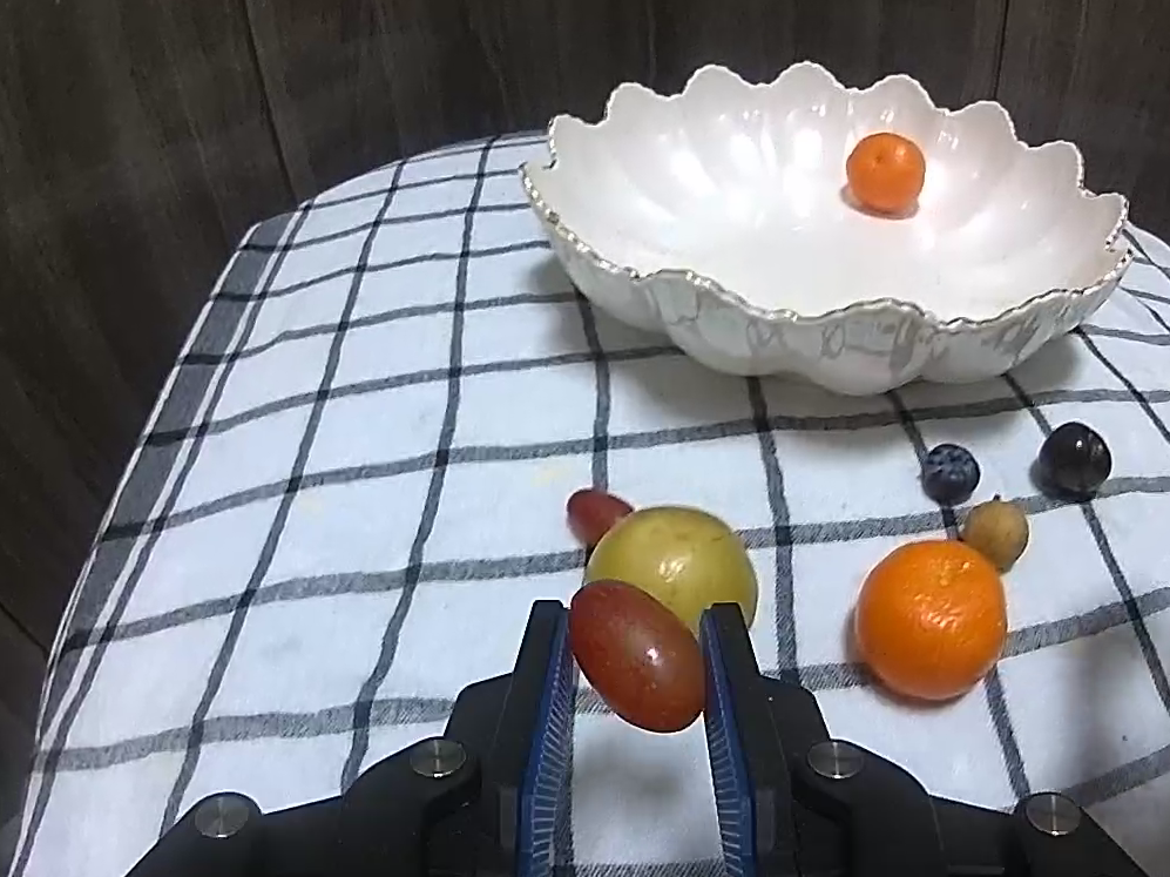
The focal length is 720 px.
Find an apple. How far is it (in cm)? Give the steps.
Position in the image: (685, 565)
Endpoints: (609, 528), (757, 600)
Size in pixels = sqrt((757 - 609)^2 + (600 - 528)^2) = 165 px
Real size: about 4.3 cm
Depth = focal length * real size / size in pixels = 720 * 4.3 / 165 = 18.8 cm
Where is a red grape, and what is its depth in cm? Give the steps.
Position in the image: (638, 673)
Endpoints: (575, 594), (697, 716)
Size in pixels = sqrt((697 - 575)^2 + (716 - 594)^2) = 173 px
Real size: about 2.8 cm
Depth = focal length * real size / size in pixels = 720 * 2.8 / 173 = 11.7 cm
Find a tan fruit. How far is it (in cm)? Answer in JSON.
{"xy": [996, 532], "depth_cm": 20.8}
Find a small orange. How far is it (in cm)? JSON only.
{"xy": [887, 174], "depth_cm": 36.0}
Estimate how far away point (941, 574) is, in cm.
17.9
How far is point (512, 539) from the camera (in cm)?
23.9
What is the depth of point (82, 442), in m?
0.439
